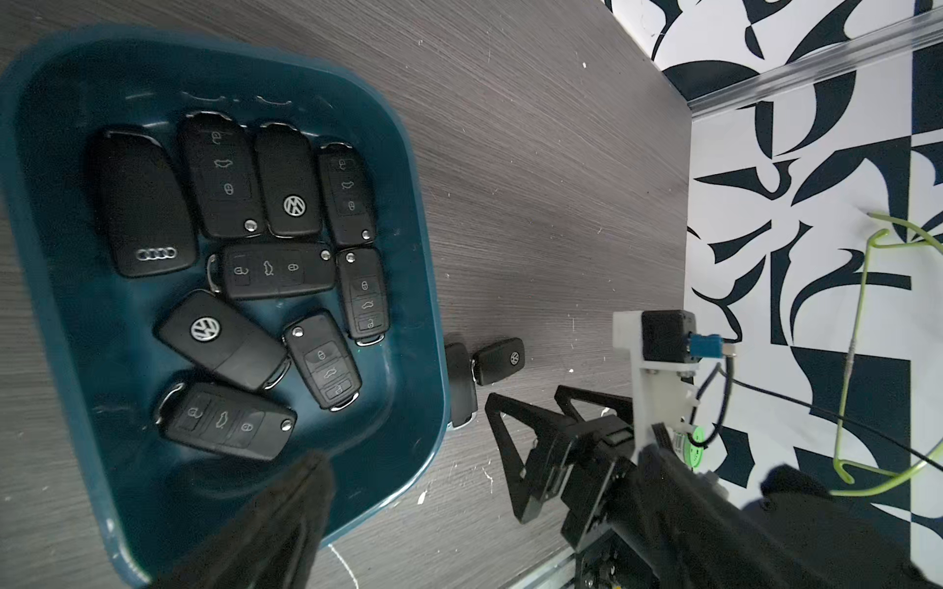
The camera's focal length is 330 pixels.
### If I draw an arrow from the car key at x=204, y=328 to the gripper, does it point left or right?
right

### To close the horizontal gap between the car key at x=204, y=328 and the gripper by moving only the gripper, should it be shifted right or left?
left

